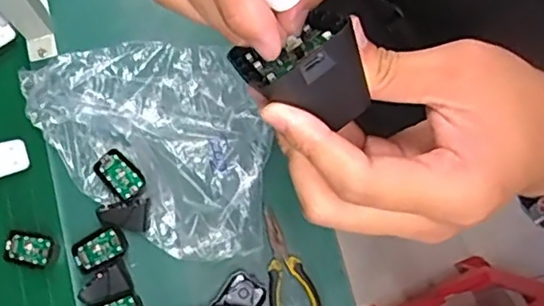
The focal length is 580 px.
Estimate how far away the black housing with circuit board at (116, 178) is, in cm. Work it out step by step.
Endpoints: (103, 155), (139, 196)
Physical size ≈ 7.1 cm
Apparent size = √((139 - 103)² + (196 - 155)²) = 55 px
Depth = focal length × physical size / apparent size = 580 × 7.1 / 55 = 74.9 cm
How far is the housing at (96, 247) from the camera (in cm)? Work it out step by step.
Endpoints: (75, 262), (123, 234)
Physical size ≈ 7.1 cm
Apparent size = √((123 - 75)² + (262 - 234)²) = 56 px
Depth = focal length × physical size / apparent size = 580 × 7.1 / 56 = 73.5 cm
